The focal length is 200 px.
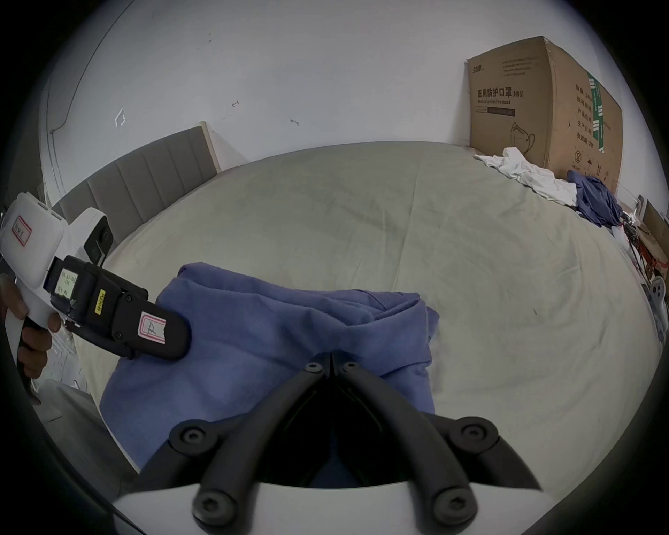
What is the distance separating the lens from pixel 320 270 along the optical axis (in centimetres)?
19.1

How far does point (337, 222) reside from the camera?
0.255 m

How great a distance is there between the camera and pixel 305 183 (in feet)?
1.359

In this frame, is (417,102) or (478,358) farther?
(417,102)

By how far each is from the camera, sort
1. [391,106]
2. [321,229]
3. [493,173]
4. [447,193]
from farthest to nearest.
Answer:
[391,106], [493,173], [447,193], [321,229]

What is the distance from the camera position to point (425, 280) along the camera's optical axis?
0.161m

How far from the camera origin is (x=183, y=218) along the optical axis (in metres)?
0.436

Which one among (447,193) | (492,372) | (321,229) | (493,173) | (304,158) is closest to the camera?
(492,372)

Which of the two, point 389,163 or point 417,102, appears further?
point 417,102

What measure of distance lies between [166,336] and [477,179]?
561 millimetres

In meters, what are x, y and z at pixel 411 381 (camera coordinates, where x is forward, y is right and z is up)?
(0.092, 0.042, -0.062)

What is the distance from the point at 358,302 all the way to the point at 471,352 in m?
0.089

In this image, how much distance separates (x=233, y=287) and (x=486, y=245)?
257 millimetres

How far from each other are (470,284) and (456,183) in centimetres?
28.2

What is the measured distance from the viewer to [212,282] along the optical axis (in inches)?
5.60

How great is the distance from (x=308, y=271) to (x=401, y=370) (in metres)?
0.127

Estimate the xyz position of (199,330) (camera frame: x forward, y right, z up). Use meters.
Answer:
(0.124, -0.103, -0.048)

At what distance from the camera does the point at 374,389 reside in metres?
0.067

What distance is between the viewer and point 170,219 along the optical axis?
18.79 inches

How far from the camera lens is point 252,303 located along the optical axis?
5.03 inches

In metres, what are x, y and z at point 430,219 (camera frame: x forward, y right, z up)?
(0.233, 0.125, 0.063)

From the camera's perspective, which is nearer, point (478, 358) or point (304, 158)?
point (478, 358)

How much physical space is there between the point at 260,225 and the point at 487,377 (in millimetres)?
322
